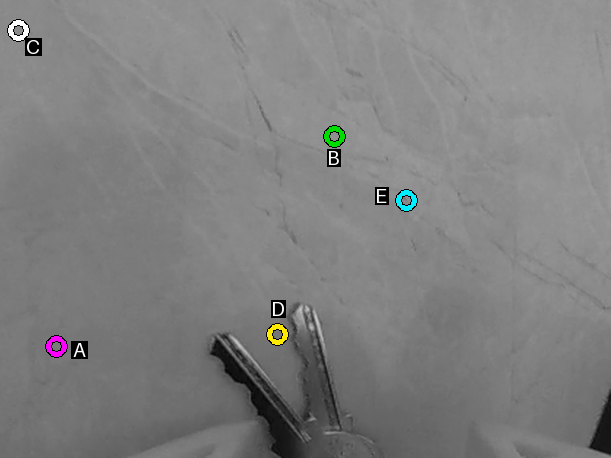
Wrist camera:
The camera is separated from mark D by 9.7 cm.
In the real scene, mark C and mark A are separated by 4.4 cm, point to point.
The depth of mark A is 8.6 cm.
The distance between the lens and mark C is 8.3 cm.
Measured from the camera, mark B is 9.9 cm away.
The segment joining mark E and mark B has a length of 1.8 cm.
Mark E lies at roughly 10.4 cm from the camera.
